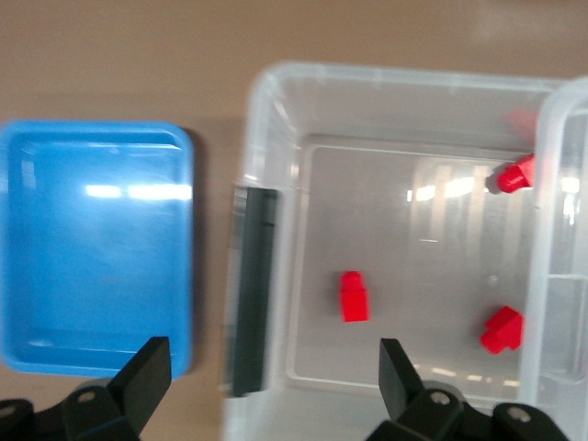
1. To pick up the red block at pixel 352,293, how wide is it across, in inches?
Around 1.3 inches across.
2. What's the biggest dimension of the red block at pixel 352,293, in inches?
Roughly 2.3 inches at its longest.
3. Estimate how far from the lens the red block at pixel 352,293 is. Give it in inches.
Maybe 16.5 inches.
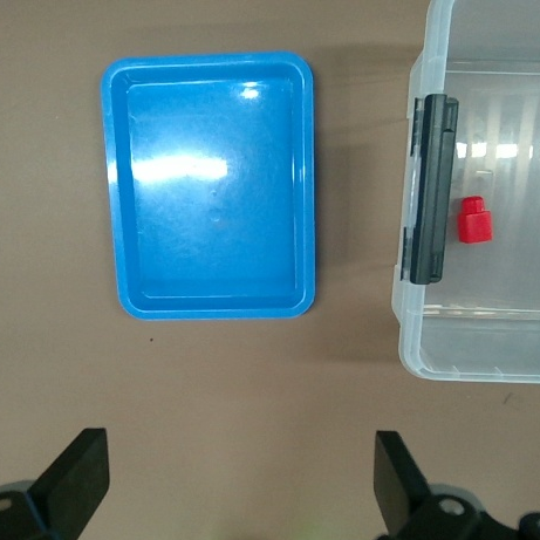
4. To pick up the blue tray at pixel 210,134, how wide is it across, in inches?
Around 10.3 inches across.
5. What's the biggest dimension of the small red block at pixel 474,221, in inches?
Roughly 2.3 inches at its longest.
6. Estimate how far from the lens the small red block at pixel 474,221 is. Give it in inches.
Maybe 22.3 inches.
